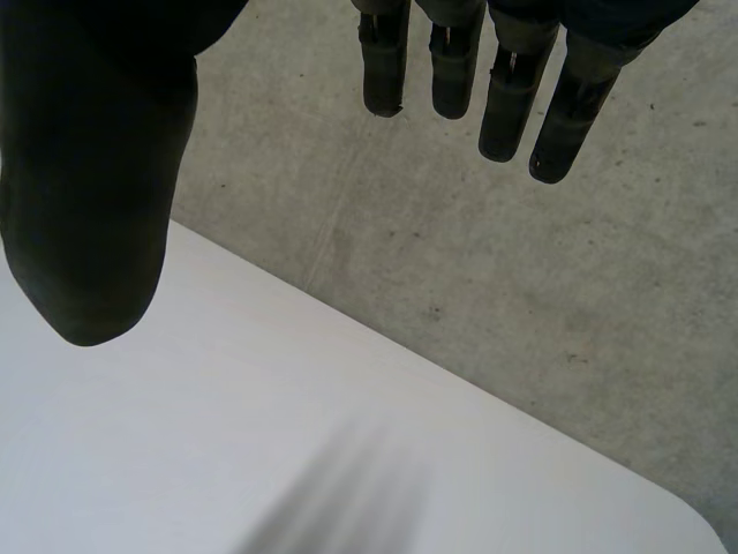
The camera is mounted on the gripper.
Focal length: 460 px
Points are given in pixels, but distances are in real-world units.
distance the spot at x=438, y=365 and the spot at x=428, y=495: ~12.3 inches
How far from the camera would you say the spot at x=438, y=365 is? 27.9 inches or so.
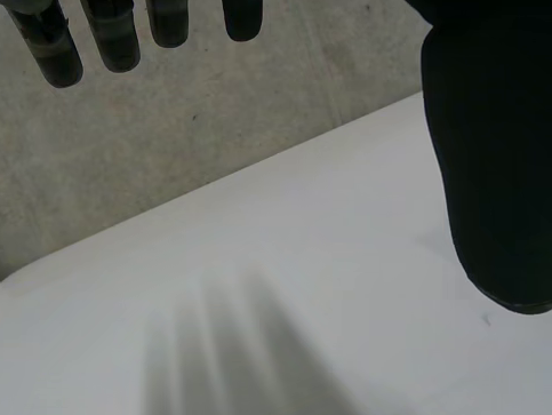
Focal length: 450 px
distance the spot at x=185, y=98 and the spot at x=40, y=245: ~12.0 inches
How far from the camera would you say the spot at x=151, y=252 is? 19.2 inches or so.
